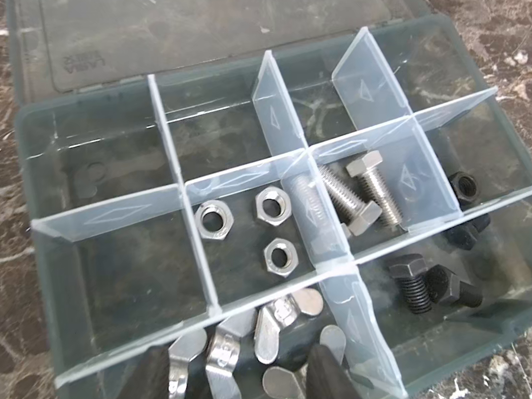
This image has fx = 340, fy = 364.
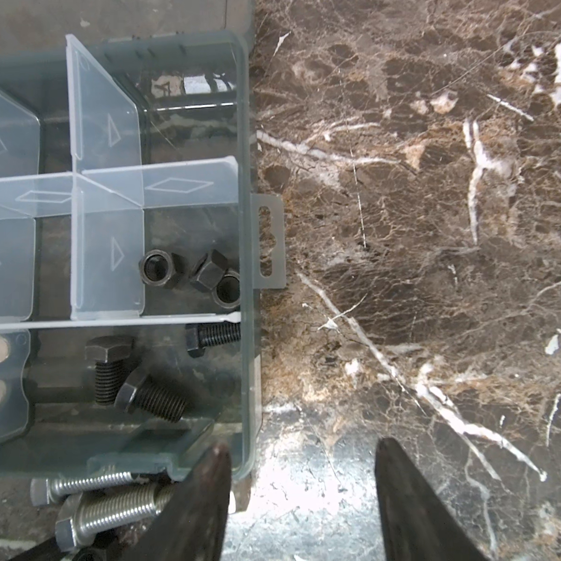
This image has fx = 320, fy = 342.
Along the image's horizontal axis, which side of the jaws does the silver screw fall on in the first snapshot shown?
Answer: right
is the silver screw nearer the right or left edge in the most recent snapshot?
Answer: left
